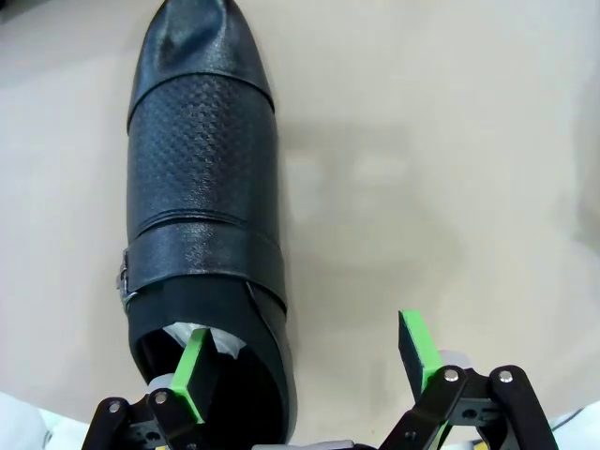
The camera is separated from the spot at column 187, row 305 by 12 centimeters.
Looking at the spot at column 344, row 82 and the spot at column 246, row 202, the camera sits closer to the spot at column 246, row 202.
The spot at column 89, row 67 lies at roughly 19 centimeters from the camera.
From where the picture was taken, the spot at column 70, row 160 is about 20 centimeters away.
